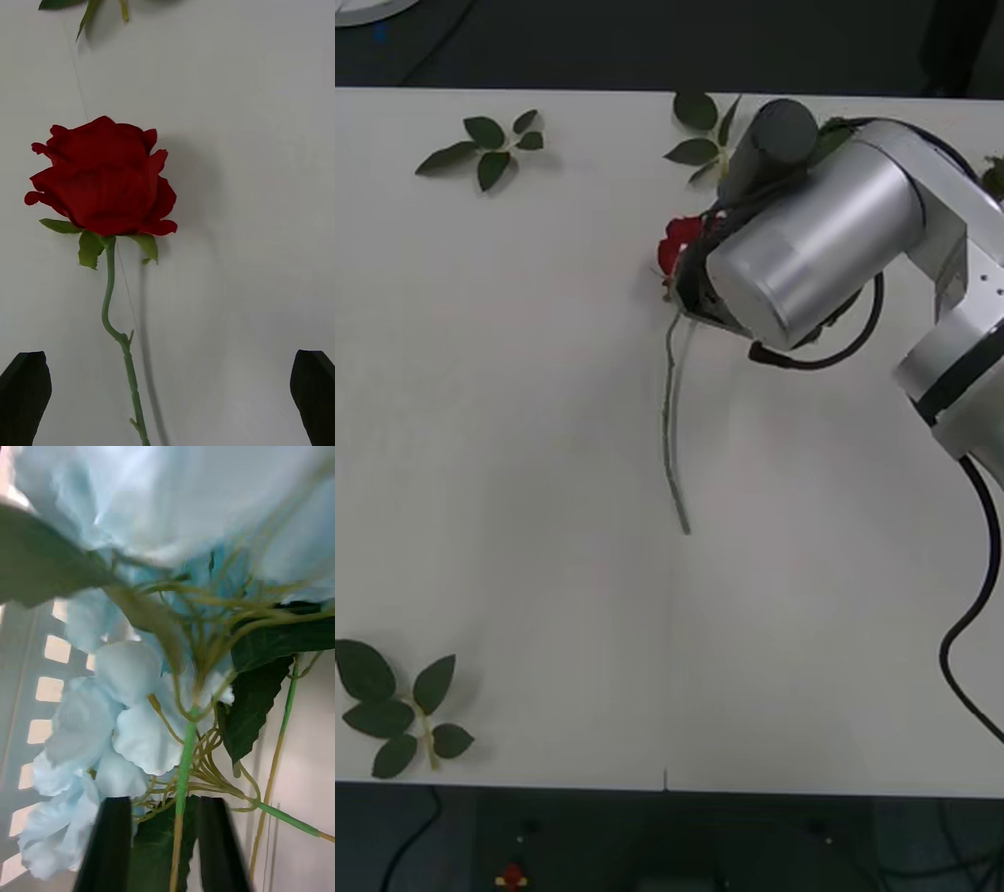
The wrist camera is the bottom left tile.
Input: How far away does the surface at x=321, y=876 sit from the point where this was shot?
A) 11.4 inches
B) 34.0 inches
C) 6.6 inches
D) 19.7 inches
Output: C
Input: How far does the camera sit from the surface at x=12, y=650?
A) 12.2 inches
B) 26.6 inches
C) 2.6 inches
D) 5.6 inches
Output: D
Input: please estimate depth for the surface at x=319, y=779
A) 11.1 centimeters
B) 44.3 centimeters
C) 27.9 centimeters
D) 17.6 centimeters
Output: D
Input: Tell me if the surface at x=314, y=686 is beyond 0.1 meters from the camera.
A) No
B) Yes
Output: B
